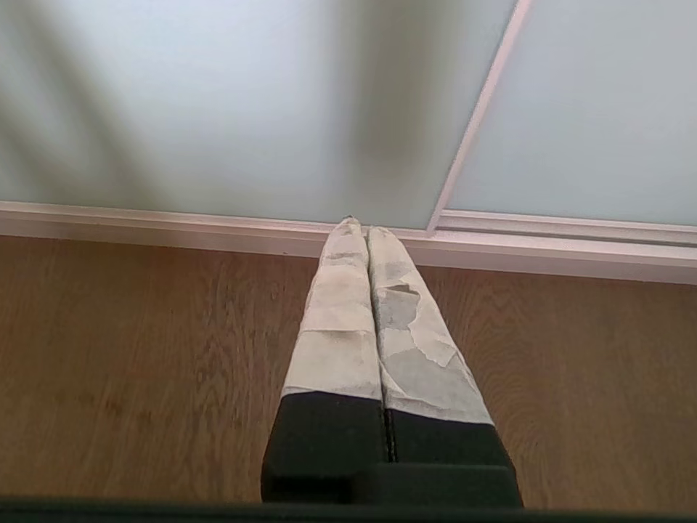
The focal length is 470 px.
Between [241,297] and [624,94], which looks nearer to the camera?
[624,94]

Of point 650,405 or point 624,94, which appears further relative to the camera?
point 650,405

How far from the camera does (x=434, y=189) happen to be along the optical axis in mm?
630

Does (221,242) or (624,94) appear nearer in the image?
(624,94)

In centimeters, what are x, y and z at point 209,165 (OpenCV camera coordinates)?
(-18.6, -12.7, 60.9)

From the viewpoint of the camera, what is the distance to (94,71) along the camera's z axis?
0.473 meters

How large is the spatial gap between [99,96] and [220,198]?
21.6cm

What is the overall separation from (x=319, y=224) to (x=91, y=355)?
406 millimetres

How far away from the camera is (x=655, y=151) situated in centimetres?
56.1

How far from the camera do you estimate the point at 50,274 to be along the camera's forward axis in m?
0.745

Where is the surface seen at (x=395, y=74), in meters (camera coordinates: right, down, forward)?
(0.045, -0.185, 0.464)

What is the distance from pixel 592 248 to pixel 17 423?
2.968 feet

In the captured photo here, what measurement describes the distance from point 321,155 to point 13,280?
568 mm

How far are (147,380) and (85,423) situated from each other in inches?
4.04

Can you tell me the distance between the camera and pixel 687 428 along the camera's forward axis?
0.751 metres

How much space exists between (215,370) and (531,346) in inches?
19.83

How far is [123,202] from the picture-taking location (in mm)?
699

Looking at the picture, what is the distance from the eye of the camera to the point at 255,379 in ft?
2.302

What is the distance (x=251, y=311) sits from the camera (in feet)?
2.452

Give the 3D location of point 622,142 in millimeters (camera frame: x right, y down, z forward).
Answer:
(306, -134, 541)

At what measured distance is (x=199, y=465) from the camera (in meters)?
0.641
